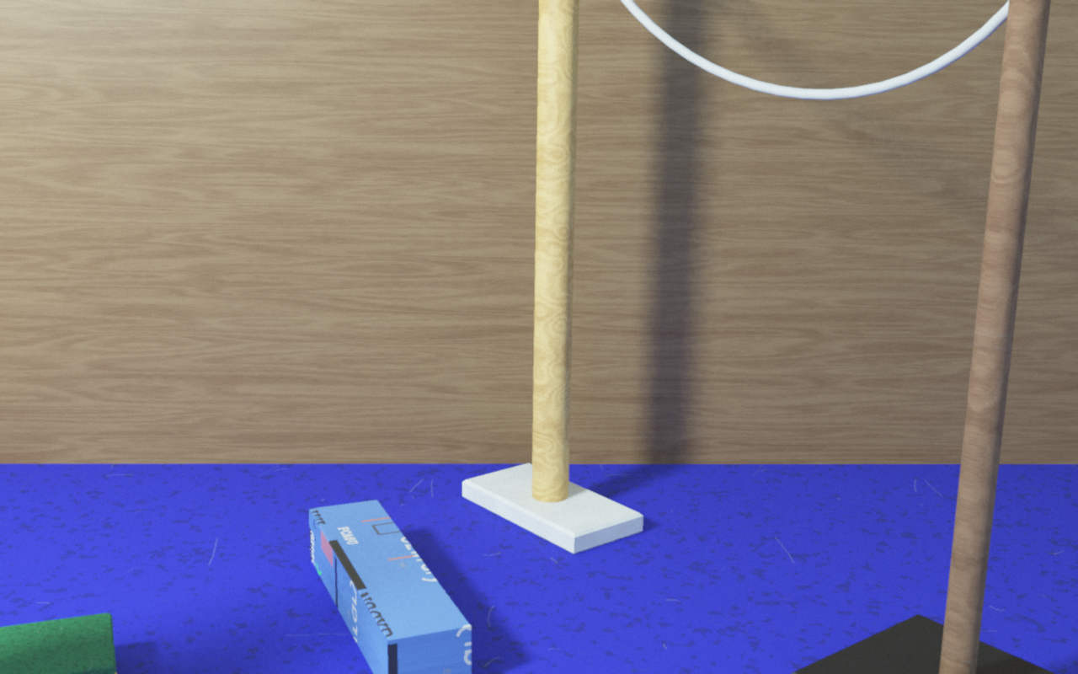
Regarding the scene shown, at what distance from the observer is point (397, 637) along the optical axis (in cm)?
66.8

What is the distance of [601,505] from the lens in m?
0.901

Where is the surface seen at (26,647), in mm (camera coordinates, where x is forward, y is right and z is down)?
(667, -264, 160)

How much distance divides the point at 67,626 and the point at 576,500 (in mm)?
355

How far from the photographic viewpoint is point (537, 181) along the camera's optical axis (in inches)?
33.69

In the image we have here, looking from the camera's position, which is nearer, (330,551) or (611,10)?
(330,551)

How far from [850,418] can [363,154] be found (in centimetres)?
43.0

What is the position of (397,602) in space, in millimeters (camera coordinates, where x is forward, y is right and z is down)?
(706, -77, 145)

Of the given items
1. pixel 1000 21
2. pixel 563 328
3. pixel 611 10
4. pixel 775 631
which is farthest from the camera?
pixel 611 10

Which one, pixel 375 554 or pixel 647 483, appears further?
pixel 647 483

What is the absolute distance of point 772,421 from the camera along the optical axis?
1021 millimetres

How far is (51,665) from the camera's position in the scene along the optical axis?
649mm

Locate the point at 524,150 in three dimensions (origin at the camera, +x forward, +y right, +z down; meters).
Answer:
(0.959, -0.011, -0.138)

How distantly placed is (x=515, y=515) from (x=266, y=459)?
22.8cm

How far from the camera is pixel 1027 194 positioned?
0.598 m

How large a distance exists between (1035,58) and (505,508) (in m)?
0.477

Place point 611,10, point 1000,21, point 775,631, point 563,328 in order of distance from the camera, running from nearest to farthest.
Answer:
1. point 1000,21
2. point 775,631
3. point 563,328
4. point 611,10

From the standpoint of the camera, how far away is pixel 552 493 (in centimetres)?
90.3

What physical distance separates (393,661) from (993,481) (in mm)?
315

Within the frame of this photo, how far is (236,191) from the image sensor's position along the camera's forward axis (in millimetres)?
958

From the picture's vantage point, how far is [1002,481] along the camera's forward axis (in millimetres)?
1000

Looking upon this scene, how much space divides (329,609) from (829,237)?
470 mm
